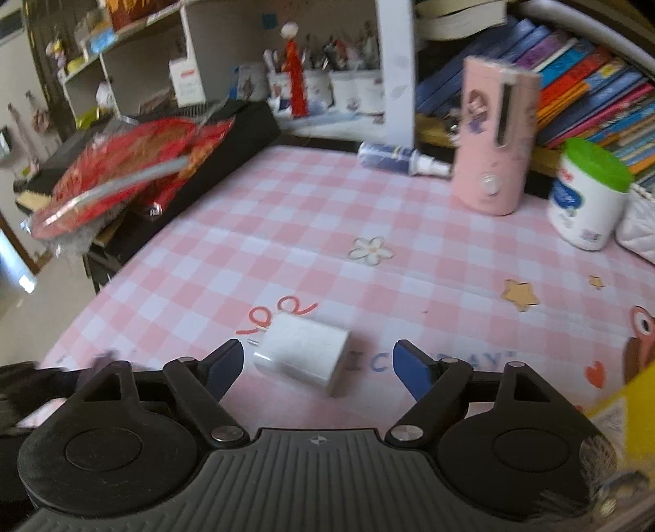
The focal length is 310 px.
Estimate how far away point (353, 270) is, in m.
0.261
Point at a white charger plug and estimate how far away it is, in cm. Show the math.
Pixel: (301, 358)
Opposite edges: (292, 378), (314, 320)
Span in pixels = √((314 − 292)² + (378 − 320)²) = 62 px
Real span ≈ 3.9 cm
Distance = focal length × real span ÷ span in pixels = 310 × 3.9 ÷ 62 = 19.5 cm
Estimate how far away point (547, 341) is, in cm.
18.5
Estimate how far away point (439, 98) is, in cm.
37.2
